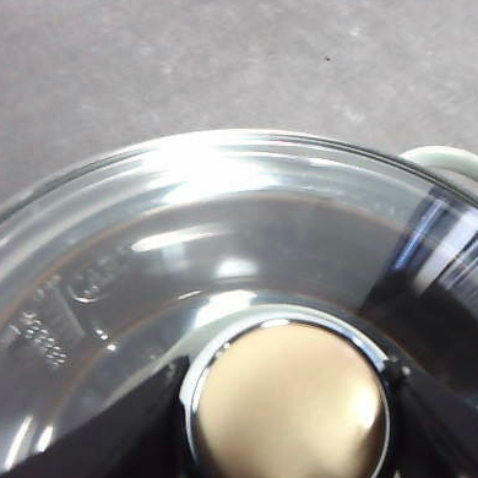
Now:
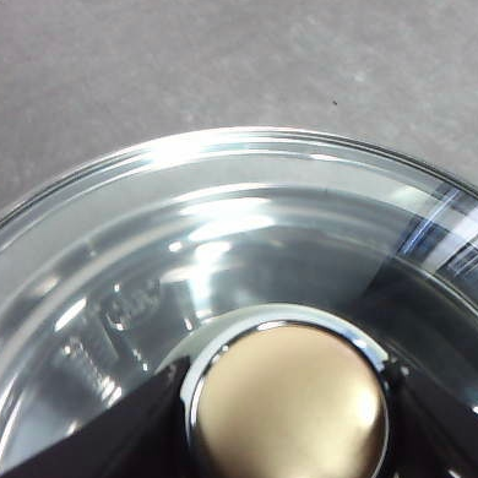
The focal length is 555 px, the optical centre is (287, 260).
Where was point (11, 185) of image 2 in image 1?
out of view
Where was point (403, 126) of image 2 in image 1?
[401, 87]
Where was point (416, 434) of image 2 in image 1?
on the gripper
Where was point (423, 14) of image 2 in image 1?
out of view
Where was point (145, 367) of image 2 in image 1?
[108, 349]
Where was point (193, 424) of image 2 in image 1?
moved
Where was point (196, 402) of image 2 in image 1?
moved
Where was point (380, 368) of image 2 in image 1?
moved
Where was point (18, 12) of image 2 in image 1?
out of view
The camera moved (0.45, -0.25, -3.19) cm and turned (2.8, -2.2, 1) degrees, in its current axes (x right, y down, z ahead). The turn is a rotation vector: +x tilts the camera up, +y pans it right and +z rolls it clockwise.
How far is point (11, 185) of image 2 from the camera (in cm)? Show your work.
Match in image 1: out of view, so can't triangulate
Estimated depth: about 40.3 cm
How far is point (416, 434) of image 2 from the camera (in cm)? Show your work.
Match in image 1: it moves with the camera, so can't triangulate
Estimated depth: about 10.9 cm
